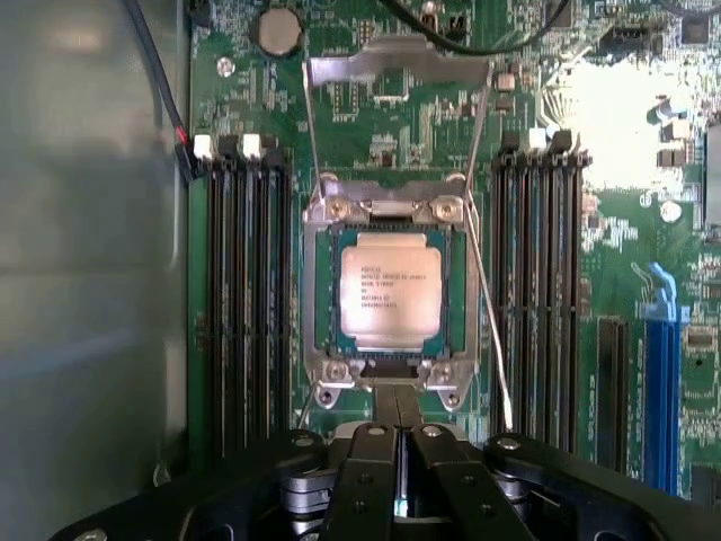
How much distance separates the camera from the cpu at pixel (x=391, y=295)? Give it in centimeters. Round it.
19 centimeters.

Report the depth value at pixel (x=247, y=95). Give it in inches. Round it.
8 inches.

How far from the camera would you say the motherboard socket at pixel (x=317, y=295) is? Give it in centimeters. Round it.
19 centimeters.

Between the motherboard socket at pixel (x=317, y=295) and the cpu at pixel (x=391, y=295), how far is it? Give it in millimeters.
33 millimeters.

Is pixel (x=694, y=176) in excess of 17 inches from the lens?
No.

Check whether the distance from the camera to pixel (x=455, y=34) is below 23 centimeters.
Yes.

